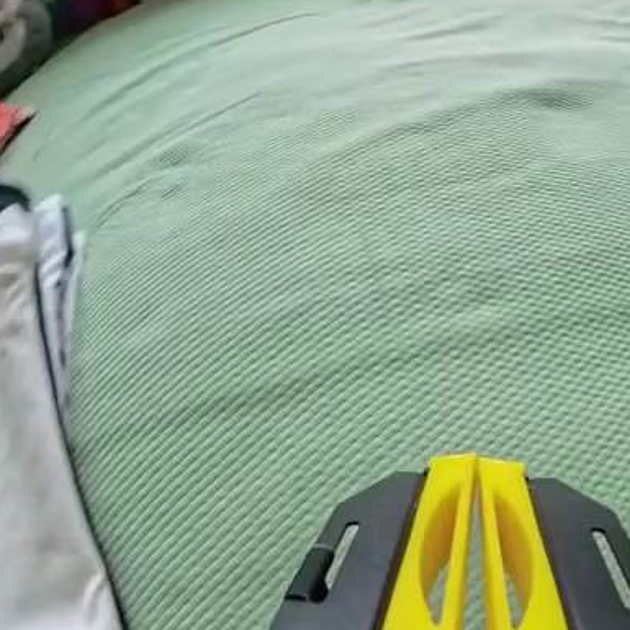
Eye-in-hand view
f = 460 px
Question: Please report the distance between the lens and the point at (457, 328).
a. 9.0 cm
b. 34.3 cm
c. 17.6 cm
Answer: b

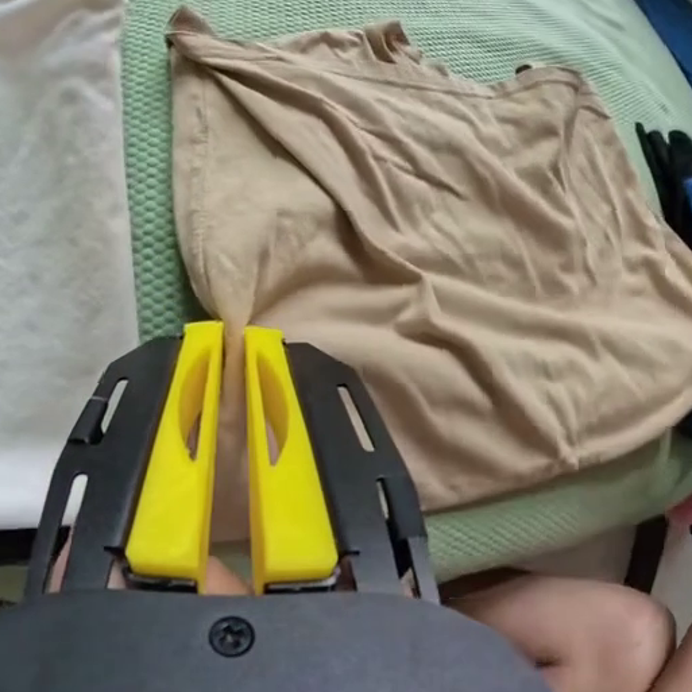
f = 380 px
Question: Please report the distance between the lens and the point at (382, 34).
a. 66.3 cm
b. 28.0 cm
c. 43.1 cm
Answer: b

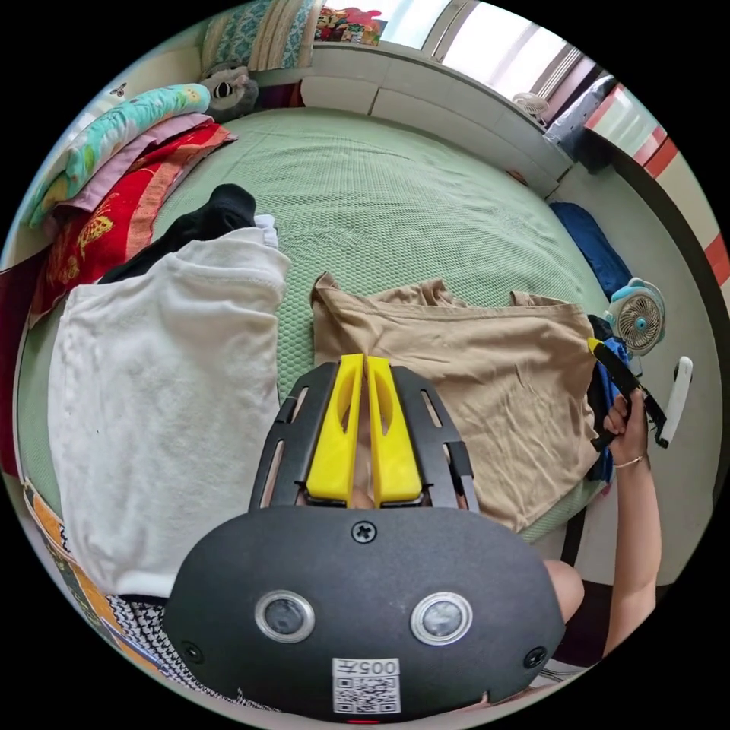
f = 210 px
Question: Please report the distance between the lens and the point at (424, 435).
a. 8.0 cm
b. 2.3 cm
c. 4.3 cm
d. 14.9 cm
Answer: a

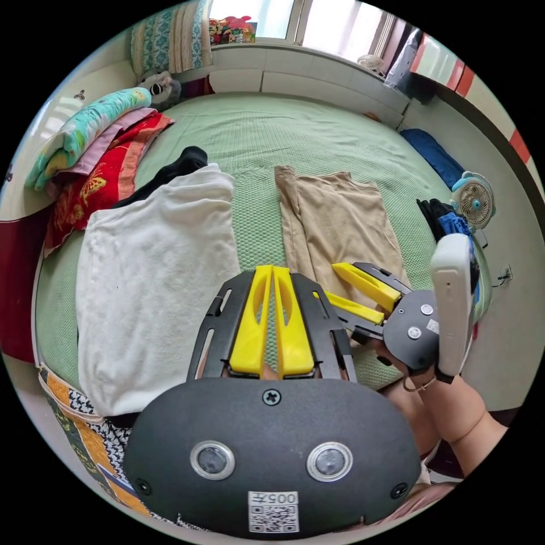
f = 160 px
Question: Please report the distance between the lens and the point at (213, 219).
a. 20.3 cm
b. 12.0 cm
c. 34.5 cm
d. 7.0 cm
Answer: a

